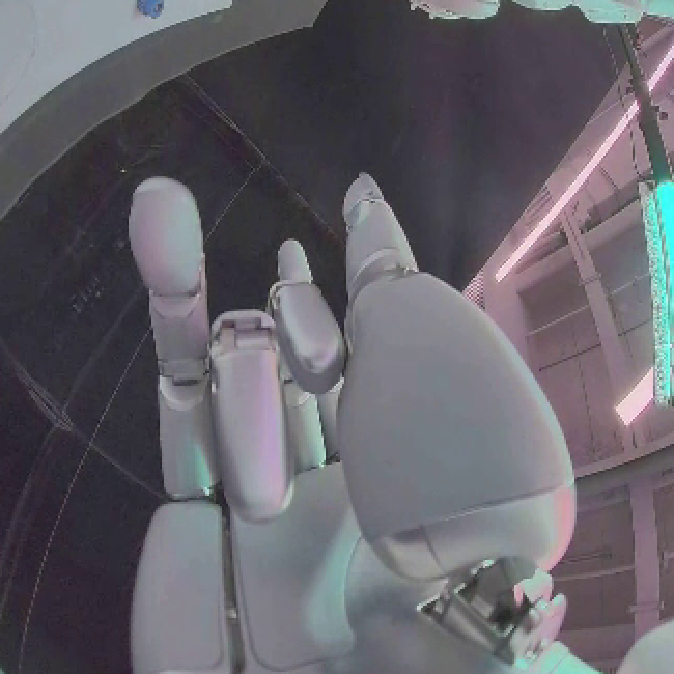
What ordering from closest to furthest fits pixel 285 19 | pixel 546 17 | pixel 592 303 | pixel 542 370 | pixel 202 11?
pixel 202 11 → pixel 285 19 → pixel 546 17 → pixel 592 303 → pixel 542 370

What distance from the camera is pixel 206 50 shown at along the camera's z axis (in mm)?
292

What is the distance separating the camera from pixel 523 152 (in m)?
0.920

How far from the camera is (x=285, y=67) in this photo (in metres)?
0.707

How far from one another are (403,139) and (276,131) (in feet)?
1.500

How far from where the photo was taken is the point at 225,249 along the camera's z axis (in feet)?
2.478

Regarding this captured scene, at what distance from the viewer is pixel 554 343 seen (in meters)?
2.258

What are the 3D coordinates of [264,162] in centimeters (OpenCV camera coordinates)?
(-25.7, -46.3, 85.7)

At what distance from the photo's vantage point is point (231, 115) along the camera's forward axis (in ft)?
2.529

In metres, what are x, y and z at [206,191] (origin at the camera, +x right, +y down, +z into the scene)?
(-0.392, -0.327, 0.731)

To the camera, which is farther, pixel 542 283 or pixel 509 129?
pixel 542 283

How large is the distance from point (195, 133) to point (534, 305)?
122.14 inches

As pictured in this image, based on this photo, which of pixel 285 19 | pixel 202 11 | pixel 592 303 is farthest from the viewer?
pixel 592 303

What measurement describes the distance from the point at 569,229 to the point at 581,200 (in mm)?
666

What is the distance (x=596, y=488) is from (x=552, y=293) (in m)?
1.819

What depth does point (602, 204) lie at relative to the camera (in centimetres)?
202.3

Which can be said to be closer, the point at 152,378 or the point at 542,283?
the point at 152,378

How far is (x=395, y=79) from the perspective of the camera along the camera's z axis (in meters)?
0.763

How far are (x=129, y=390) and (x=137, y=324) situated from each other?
0.131 m

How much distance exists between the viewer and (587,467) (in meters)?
1.105

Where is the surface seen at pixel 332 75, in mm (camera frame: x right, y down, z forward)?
(-32, -670, 742)

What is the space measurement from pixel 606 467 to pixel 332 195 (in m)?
1.764

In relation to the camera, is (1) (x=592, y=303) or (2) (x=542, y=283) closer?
(1) (x=592, y=303)
